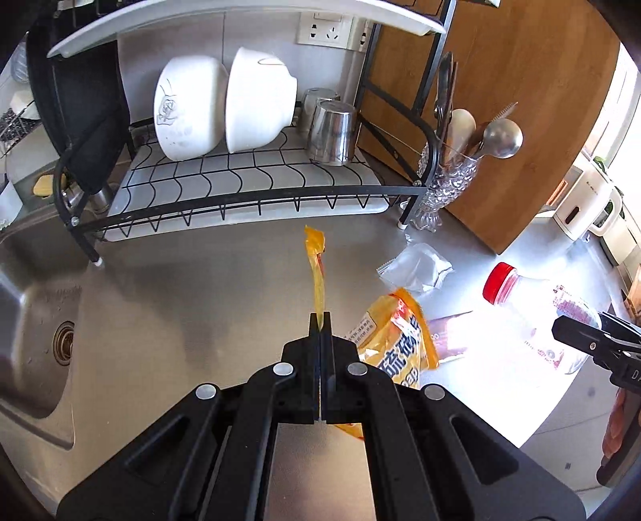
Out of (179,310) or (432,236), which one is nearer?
(179,310)

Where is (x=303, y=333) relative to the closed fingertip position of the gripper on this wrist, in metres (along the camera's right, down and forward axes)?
(-0.015, 0.034, 0.088)

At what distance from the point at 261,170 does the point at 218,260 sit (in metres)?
0.123

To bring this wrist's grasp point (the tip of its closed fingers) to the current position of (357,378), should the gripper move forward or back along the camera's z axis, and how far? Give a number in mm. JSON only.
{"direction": "back", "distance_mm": 58}

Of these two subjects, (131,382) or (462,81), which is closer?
(131,382)

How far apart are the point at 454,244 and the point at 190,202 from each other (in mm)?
338

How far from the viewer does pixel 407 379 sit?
0.119 metres

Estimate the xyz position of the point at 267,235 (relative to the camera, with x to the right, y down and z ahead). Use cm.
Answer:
(-6.2, -2.6, 28.0)

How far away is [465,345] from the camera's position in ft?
0.723

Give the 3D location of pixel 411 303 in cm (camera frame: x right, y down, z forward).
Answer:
(5.6, 2.8, 14.3)

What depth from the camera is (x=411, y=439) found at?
4.6cm

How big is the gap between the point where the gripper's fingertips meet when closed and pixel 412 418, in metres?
0.076

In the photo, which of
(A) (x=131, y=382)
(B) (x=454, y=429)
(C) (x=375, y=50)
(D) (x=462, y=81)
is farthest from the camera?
(C) (x=375, y=50)

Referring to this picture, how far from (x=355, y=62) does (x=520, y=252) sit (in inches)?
17.92

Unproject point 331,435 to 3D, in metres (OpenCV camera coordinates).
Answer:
(0.008, 0.147, 0.166)

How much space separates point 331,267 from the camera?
0.266 metres

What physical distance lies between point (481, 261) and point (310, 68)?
1.366 ft

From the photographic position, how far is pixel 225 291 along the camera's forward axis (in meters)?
0.231

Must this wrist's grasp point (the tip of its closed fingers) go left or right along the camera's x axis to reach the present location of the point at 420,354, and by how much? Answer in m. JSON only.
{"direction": "right", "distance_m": 0.059}

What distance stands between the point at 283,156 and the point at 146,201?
0.189m

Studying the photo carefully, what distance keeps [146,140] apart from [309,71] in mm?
304

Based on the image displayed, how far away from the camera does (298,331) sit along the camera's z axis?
0.719 feet

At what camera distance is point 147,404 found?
0.491 ft

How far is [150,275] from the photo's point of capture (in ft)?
0.735

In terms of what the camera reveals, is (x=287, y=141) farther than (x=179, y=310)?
Yes

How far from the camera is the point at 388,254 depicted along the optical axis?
0.291m

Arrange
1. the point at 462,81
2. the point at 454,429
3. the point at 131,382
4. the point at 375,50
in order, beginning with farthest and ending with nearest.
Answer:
the point at 375,50 → the point at 462,81 → the point at 131,382 → the point at 454,429
